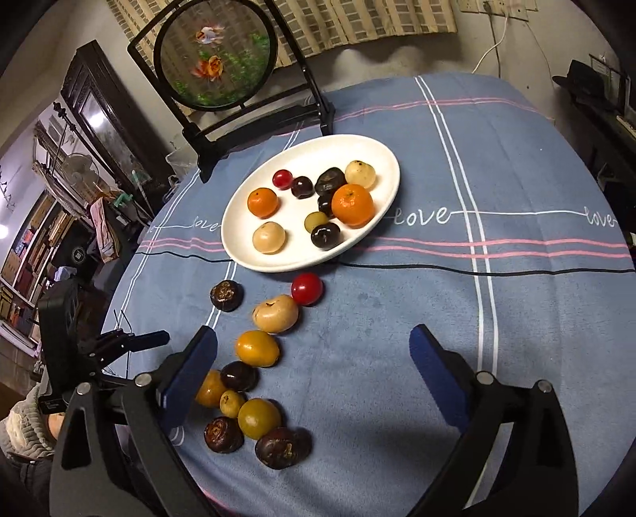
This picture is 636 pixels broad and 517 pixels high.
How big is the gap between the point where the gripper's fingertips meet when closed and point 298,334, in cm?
11.3

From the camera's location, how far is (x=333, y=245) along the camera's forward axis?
0.26 metres

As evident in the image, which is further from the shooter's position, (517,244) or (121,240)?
(121,240)

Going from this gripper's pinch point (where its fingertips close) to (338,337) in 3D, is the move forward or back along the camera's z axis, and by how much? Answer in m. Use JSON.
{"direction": "forward", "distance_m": 0.087}

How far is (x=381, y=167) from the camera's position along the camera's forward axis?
0.981ft

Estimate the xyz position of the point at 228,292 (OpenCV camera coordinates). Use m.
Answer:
(-0.106, 0.040, 0.284)

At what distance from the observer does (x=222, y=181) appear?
0.50 meters

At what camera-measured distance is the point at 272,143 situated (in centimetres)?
51.2

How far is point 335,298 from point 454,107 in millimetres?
391

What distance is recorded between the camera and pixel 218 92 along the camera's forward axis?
42.9cm

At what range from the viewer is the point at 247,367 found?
216mm

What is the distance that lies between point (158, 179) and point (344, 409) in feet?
5.78

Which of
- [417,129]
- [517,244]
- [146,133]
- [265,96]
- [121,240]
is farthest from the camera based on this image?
[121,240]

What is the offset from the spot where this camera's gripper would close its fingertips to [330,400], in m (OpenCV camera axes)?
(0.012, 0.084, 0.054)

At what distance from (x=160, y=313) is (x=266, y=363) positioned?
0.805 ft

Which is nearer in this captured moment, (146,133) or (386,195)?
(386,195)

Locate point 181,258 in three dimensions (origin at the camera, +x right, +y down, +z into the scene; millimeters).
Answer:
(-242, -2, 395)

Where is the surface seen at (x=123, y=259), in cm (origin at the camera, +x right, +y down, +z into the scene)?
(-161.8, -0.3, 160.0)

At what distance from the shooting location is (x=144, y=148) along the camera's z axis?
1.20 meters

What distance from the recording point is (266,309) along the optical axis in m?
0.23

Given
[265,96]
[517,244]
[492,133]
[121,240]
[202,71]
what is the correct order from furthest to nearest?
[121,240]
[265,96]
[202,71]
[492,133]
[517,244]

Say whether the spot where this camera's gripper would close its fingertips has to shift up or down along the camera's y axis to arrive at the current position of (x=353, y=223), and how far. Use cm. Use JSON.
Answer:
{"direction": "up", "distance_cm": 7.5}

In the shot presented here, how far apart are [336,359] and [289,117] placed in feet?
1.63

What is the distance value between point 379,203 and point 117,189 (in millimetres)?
2238

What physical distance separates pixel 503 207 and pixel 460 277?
103mm

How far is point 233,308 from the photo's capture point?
0.29 m

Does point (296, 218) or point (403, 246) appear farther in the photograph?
point (296, 218)
